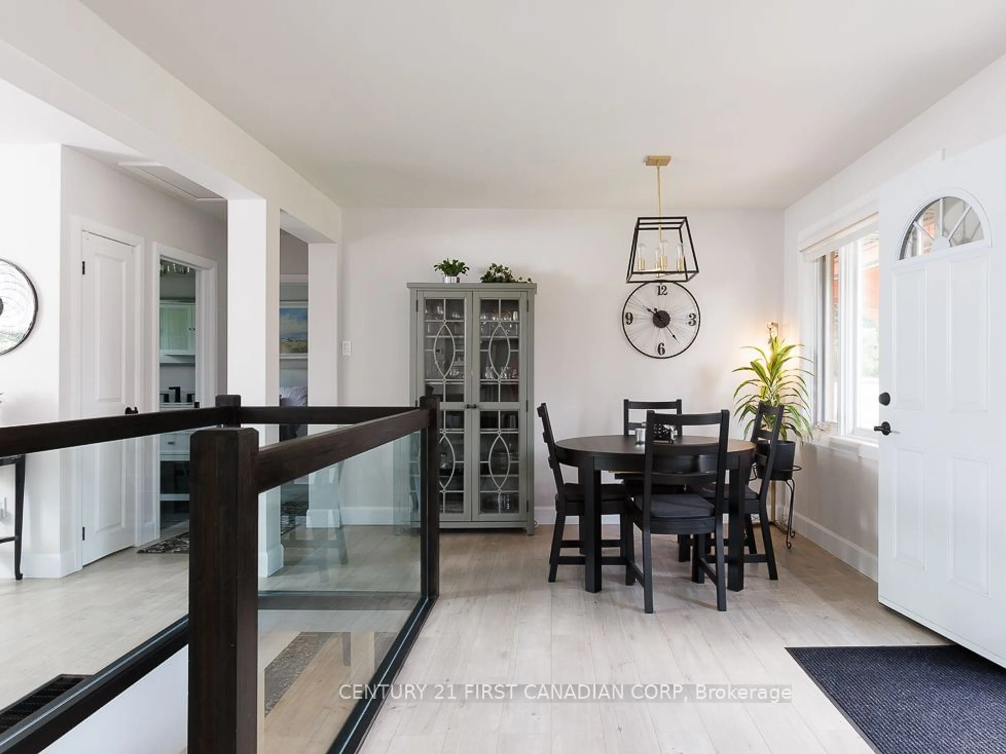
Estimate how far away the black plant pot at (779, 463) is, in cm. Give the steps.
Edges: (778, 439), (778, 481)
Real size ≈ 26.8 cm
Apparent size = 481 - 439 = 42 px
Focal length ≈ 630 px
Distance from the camera = focal length · real size / apparent size = 630 · 26.8 / 42 = 402.0 cm
